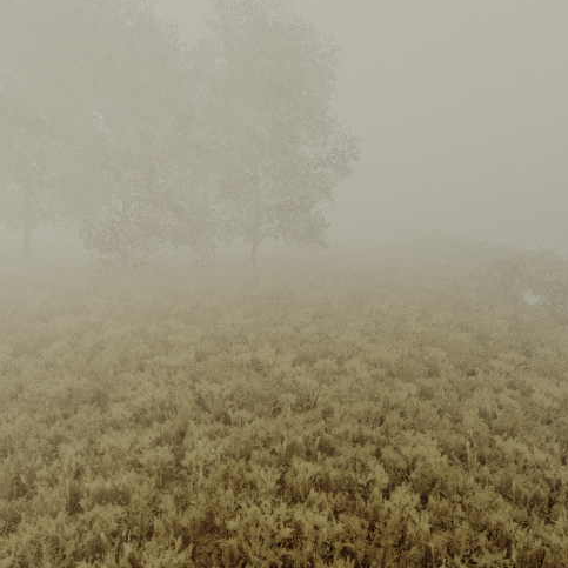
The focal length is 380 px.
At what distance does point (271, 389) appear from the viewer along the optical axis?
7666mm

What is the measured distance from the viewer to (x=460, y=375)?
8228 mm

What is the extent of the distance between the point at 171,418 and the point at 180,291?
8.87 m

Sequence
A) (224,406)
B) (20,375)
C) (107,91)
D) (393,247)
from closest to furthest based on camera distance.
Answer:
(224,406), (20,375), (107,91), (393,247)

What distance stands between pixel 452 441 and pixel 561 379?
15.9 feet

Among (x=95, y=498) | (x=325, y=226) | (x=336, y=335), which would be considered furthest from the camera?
(x=325, y=226)

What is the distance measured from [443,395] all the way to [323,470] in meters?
3.33

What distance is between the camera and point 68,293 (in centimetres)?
1571

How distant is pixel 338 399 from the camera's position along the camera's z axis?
290 inches

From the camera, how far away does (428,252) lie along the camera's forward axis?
33731mm

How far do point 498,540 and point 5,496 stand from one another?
619 cm

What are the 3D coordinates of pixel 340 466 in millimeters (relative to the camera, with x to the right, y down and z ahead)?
(864, 2740, 5689)

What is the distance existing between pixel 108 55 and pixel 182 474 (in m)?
17.8

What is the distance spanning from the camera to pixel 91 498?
193 inches

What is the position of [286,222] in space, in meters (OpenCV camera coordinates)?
(0.18, -3.36, 20.59)

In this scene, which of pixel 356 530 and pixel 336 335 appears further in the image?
pixel 336 335

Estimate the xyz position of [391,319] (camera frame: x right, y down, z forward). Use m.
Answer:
(3.43, 1.12, 11.84)

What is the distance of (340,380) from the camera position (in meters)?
7.97

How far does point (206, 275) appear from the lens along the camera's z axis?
19.7 m

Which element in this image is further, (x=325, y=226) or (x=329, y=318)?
(x=325, y=226)

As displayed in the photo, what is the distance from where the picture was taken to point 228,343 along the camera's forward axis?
10.5m

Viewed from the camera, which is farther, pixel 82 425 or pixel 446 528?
pixel 82 425

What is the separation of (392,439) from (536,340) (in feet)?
22.6
